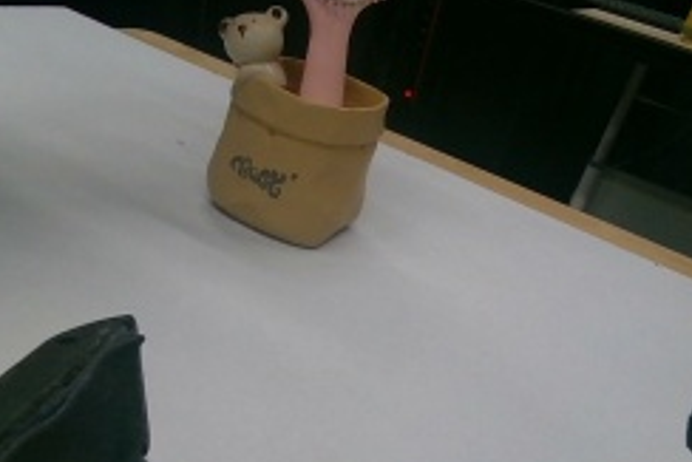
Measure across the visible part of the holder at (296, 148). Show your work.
Real span ≈ 7.3 cm
Edge pixels: (226, 130), (364, 173)
Apparent span = √((364 - 226)² + (173 - 130)²) = 145 px
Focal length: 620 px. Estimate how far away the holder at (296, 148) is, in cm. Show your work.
Depth = focal length × real span / apparent span = 620 × 7.3 / 145 = 31.2 cm
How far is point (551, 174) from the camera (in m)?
1.72
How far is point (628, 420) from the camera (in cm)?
26.6
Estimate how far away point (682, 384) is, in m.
0.30
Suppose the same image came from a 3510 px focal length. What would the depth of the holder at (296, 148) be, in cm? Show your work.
Depth = focal length × real span / apparent span = 3510 × 7.3 / 145 = 176.7 cm
